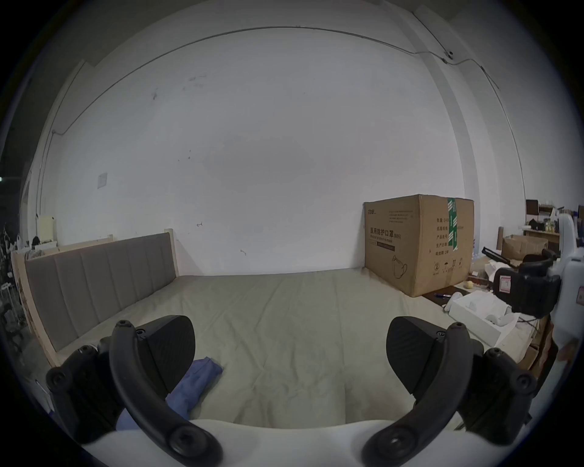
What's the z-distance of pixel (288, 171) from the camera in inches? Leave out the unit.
48

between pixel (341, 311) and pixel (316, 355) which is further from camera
pixel (341, 311)

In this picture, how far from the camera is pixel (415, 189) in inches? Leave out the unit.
50

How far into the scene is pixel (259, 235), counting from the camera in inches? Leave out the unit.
49

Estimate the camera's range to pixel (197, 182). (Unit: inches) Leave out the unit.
46

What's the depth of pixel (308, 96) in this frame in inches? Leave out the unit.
45

